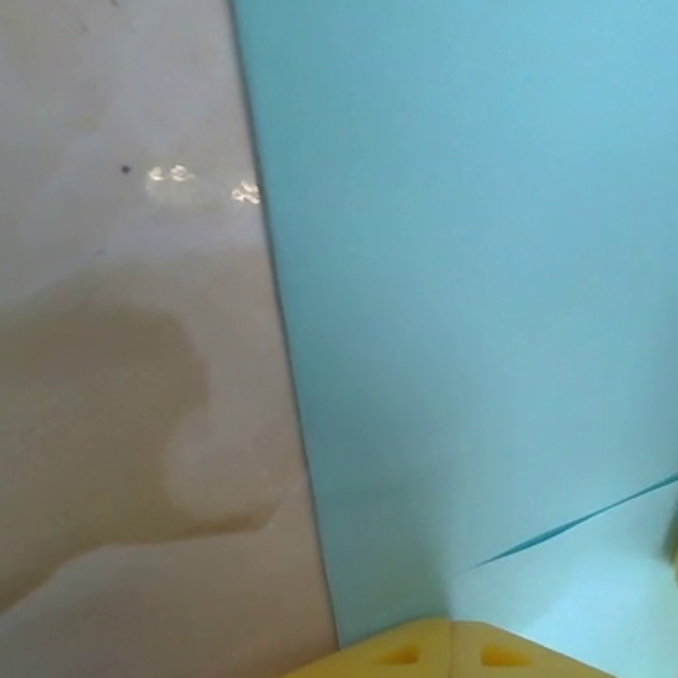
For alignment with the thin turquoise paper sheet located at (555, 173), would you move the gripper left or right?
Right
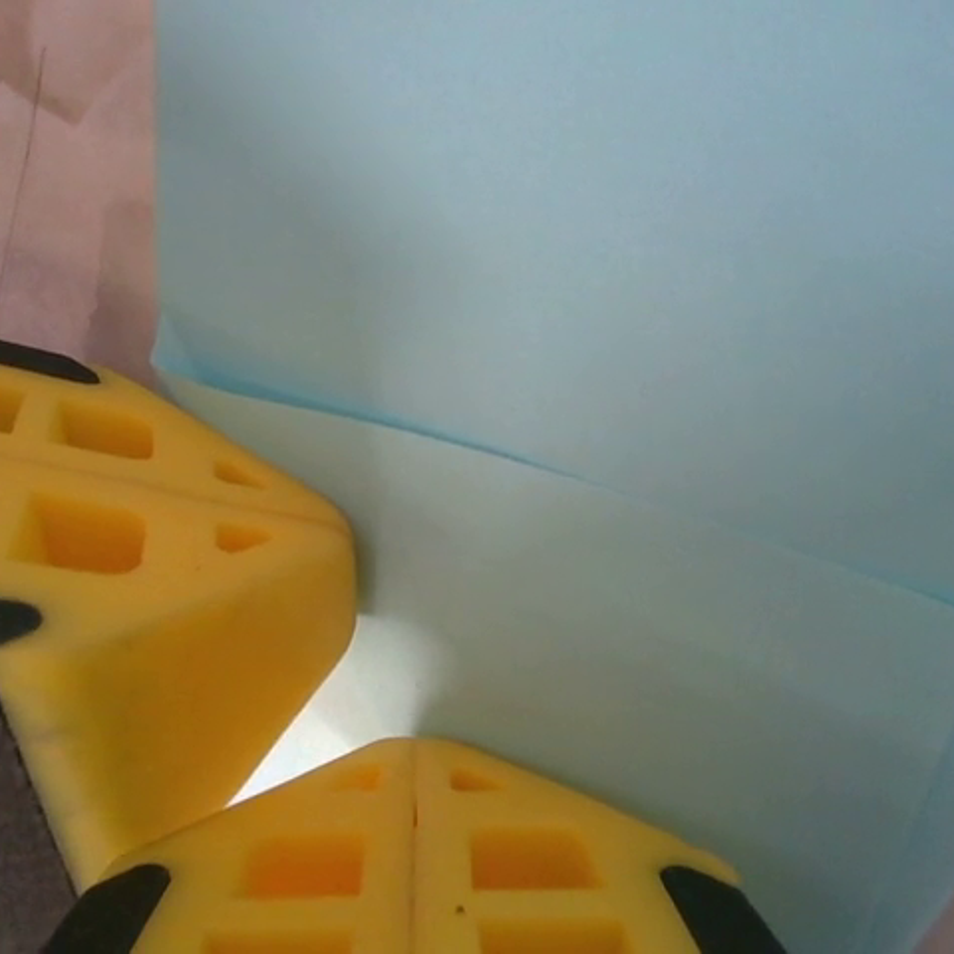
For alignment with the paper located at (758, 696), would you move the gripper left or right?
Right
